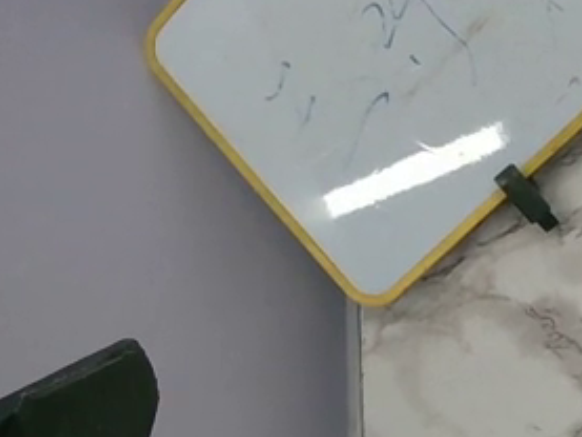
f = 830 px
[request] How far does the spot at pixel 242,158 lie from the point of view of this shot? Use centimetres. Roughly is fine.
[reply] About 48 centimetres from the camera.
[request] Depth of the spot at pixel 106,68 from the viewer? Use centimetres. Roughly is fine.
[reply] Looks like 48 centimetres.
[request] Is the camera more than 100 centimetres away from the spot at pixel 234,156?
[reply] no
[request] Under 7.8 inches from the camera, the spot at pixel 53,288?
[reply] no
